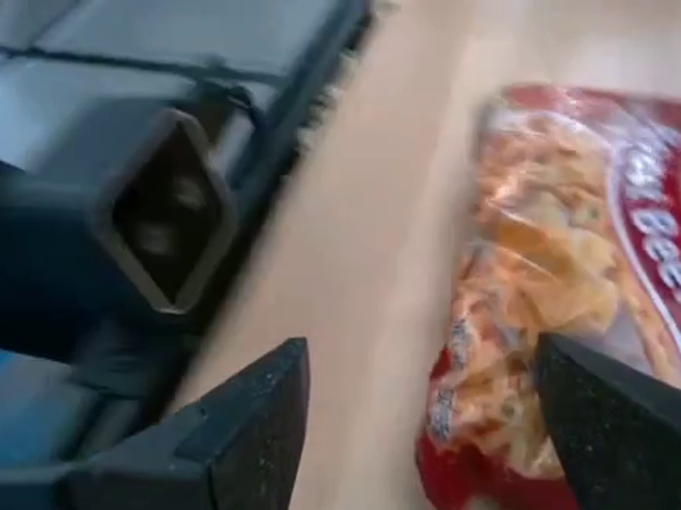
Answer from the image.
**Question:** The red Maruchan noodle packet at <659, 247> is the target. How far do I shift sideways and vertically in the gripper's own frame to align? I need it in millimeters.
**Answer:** Go 50 millimeters right and 24 millimeters up.

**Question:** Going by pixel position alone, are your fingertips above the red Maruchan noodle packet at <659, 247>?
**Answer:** No.

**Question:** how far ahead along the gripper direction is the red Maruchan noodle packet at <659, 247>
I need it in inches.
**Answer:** 0.3 inches along the approach axis.

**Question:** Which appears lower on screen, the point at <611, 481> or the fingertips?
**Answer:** The point at <611, 481> is lower in the picture.

